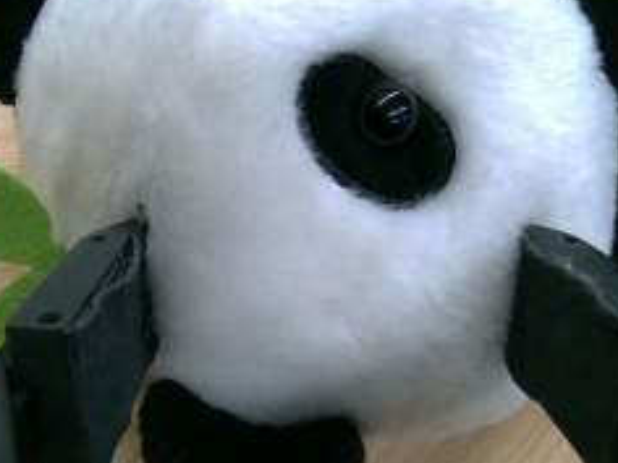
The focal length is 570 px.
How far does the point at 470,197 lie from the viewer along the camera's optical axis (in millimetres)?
84

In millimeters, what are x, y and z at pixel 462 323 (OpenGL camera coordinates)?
(23, -14, -86)

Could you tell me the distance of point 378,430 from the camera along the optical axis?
9.1cm

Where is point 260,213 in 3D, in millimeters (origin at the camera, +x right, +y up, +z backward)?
(-7, 2, -78)

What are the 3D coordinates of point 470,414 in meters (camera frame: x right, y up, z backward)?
(0.027, -0.031, -0.096)

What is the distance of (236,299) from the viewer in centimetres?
8.1

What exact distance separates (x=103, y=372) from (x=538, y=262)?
6.0cm

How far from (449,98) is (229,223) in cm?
3.6

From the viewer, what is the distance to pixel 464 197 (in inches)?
3.29

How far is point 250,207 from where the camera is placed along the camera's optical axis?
7.8 cm

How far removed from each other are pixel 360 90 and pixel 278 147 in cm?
1.4

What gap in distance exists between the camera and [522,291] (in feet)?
0.28

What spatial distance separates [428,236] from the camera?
8.2 centimetres

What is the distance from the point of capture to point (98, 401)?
0.07m

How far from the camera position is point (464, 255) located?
0.08m

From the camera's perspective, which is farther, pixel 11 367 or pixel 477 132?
pixel 477 132

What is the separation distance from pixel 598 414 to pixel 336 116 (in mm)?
50

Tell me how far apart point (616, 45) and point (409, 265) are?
0.162 feet

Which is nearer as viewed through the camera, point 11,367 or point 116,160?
point 11,367

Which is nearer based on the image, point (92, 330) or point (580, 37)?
point (92, 330)
